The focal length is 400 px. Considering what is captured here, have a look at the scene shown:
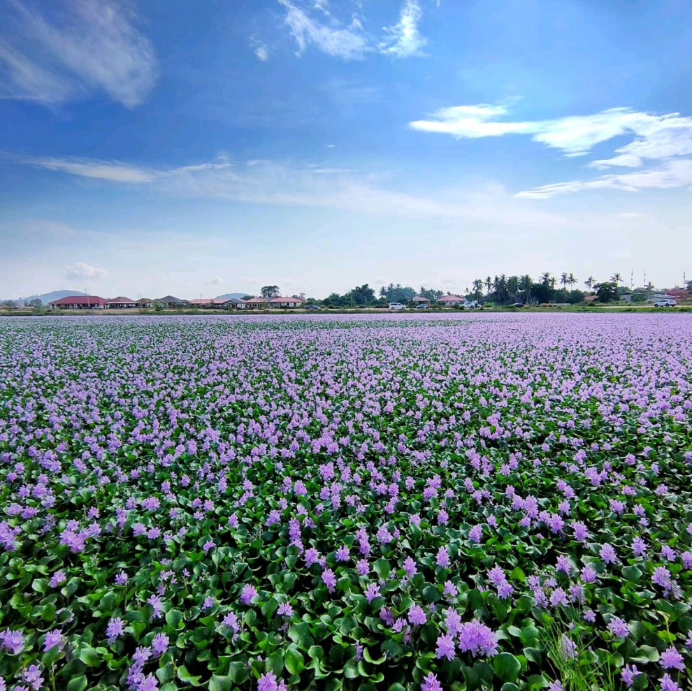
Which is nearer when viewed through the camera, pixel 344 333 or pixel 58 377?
pixel 58 377

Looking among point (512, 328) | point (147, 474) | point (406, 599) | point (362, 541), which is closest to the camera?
point (406, 599)

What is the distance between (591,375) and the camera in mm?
8156

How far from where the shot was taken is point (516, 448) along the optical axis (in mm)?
4633

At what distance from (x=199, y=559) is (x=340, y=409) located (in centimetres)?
364

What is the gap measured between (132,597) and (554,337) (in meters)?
16.0

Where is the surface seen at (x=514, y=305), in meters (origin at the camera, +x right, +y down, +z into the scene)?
(25.57, -6.04, 59.97)

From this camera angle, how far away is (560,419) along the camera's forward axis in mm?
5461

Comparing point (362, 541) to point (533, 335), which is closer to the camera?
point (362, 541)

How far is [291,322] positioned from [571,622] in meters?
25.8

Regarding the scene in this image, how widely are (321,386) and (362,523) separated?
472cm

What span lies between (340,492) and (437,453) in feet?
4.77

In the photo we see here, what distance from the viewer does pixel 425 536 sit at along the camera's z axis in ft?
9.57

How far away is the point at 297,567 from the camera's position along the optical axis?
270 centimetres

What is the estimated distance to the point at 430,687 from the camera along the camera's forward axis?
171cm

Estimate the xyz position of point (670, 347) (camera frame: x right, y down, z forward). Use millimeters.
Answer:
(9477, 61, 11555)

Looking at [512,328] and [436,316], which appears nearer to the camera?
[512,328]

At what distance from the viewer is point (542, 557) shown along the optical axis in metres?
2.79

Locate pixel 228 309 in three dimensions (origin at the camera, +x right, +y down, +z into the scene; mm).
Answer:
(-15610, -4753, 52781)

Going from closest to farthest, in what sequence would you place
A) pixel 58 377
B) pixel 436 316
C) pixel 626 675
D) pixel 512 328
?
pixel 626 675 < pixel 58 377 < pixel 512 328 < pixel 436 316

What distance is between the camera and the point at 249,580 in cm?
256

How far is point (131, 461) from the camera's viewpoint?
4.39 meters

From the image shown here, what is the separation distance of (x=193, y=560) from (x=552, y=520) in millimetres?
2566
